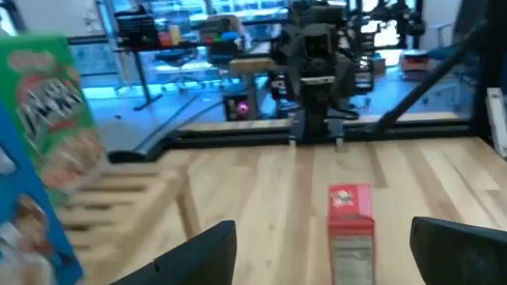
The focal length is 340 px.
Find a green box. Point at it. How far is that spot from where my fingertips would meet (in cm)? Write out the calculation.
Where the fingertips would meet: pixel (322, 235), depth: about 11.0 cm
Green box: pixel (29, 60), depth: about 24.0 cm
Ahead = object depth - fingertip depth = 24.0 - 11.0 = 13.0 cm
Right of the fingertips: about -19.9 cm
Down from the fingertips: about -10.3 cm
Distance = sqrt(ahead^2 + right^2 + down^2) = sqrt(13.0^2 + (-19.9)^2 + (-10.3)^2) = 25.9 cm
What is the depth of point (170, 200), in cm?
29.2
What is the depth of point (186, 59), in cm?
451.0
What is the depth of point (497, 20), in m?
0.657
